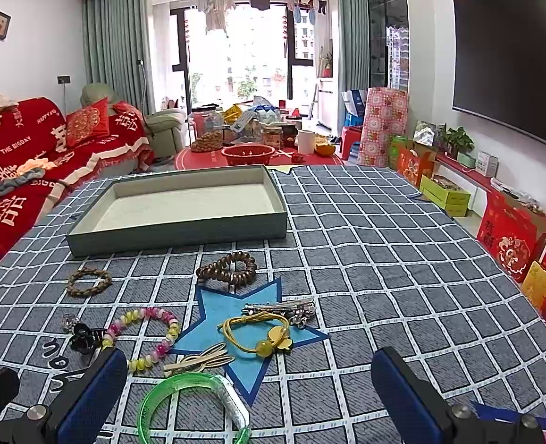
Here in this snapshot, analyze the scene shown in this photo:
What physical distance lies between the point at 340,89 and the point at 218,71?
2146mm

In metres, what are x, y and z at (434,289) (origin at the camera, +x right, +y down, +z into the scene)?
(0.179, 0.067, 0.278)

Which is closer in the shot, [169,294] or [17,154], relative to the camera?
[169,294]

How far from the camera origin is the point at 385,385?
8.6 cm

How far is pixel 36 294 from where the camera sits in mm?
255

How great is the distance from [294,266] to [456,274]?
0.667 feet

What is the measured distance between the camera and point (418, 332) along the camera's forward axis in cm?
22.6

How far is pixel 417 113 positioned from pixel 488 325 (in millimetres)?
2825

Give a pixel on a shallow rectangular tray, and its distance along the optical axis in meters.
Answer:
(180, 209), 0.437 meters

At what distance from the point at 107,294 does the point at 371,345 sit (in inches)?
10.35

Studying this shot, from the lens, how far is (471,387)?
0.549 ft

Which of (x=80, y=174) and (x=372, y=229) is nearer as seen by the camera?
(x=372, y=229)

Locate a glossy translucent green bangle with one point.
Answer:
[194, 422]

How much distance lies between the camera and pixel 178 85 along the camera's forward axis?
4294mm

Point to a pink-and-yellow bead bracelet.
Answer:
(142, 337)

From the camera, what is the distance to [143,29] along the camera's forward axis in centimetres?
265.8

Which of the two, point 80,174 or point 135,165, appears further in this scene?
point 135,165

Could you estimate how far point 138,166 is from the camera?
231.2 cm

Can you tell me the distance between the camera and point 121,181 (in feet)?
1.631

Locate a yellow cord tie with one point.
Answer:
(256, 332)

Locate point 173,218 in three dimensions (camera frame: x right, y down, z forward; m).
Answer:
(-0.144, -0.007, 0.407)
